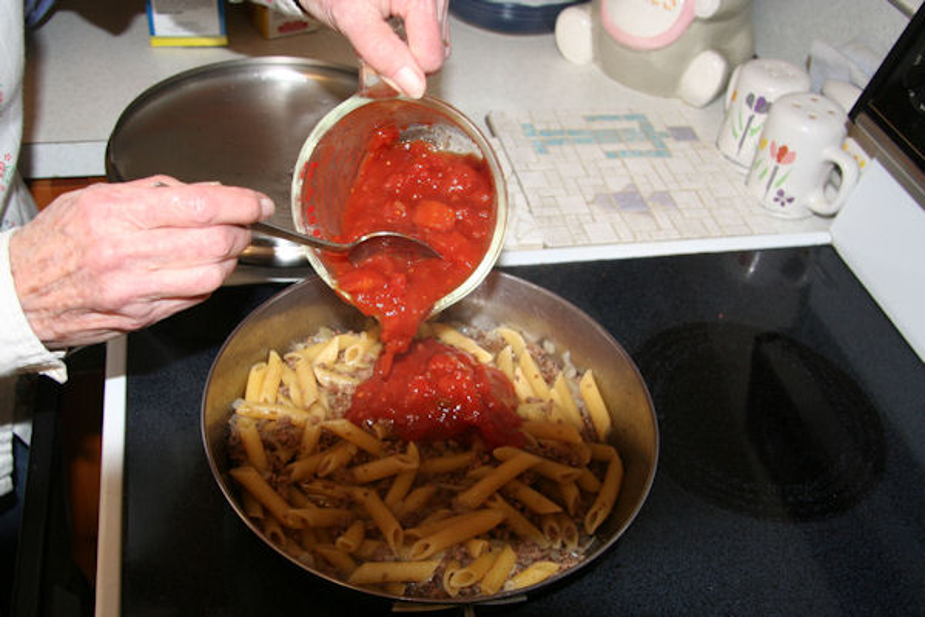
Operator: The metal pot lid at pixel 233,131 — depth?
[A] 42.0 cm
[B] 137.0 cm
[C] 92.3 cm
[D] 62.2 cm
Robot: C
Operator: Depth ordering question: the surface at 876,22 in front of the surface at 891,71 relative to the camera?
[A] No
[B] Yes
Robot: A
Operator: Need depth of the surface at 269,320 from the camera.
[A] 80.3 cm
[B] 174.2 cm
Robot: A
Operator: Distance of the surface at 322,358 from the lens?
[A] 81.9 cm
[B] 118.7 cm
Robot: A
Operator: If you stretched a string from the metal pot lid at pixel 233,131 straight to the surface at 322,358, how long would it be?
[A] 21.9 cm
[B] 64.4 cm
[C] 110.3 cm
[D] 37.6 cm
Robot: A
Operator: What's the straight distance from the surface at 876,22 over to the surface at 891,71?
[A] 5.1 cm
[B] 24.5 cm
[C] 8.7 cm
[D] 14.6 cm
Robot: D
